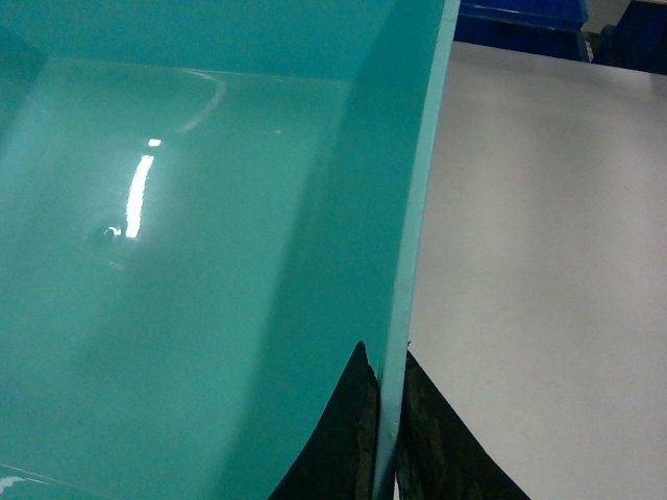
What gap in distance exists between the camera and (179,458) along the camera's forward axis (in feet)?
0.572

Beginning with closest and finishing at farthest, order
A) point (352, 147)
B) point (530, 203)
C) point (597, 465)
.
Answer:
point (352, 147), point (597, 465), point (530, 203)

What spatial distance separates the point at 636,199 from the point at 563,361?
0.538ft

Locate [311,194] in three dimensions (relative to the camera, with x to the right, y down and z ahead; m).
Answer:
(-0.015, -0.031, 0.203)

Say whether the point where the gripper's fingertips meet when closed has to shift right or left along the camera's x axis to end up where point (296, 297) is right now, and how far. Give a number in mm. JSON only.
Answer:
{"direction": "left", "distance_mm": 29}

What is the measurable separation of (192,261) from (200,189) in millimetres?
38

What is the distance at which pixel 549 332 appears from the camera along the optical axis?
291 mm

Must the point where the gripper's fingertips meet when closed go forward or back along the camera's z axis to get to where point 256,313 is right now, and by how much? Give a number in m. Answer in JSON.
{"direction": "forward", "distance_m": 0.088}

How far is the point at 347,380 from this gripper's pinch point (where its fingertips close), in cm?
2.1

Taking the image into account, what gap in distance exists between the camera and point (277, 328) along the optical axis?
18.6 cm

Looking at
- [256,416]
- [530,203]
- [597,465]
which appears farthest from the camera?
[530,203]

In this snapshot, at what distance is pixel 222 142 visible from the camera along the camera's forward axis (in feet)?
0.709

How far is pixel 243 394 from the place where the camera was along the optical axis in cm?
18.0

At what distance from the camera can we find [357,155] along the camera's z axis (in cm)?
20.4

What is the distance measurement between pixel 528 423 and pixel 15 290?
11.76 inches

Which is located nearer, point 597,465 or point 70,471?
point 70,471

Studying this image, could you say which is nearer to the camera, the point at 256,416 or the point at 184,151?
the point at 256,416

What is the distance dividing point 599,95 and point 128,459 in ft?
1.513

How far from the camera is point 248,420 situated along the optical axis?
17.7 centimetres

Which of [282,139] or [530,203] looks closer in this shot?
[282,139]

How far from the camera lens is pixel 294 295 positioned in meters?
0.190

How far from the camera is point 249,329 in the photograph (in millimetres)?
188

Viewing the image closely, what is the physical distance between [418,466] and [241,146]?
0.184 meters

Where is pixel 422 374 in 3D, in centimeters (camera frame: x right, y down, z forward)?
(1.7, 2.4, 8.5)

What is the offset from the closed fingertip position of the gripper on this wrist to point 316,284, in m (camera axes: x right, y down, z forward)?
(-0.020, -0.011, 0.088)

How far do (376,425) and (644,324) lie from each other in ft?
1.016

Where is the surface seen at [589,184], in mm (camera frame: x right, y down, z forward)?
(209, -62, 349)
